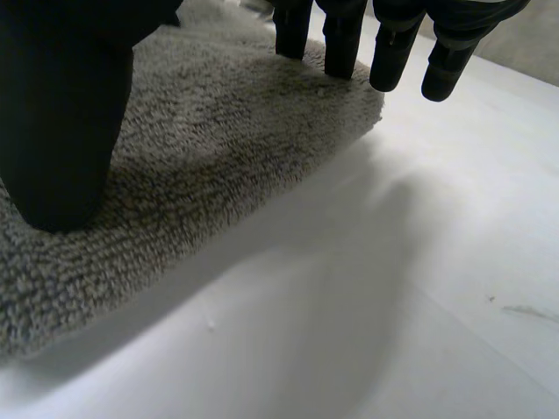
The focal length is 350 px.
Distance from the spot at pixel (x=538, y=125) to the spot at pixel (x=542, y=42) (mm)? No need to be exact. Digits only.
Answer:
274
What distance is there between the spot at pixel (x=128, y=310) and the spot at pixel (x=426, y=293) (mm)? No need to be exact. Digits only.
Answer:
114
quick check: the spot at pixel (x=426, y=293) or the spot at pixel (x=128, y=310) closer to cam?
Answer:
spot at pixel (x=128, y=310)
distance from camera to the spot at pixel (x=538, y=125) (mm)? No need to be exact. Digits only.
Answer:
331
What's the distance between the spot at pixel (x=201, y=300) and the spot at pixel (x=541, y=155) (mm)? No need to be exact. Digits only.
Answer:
287
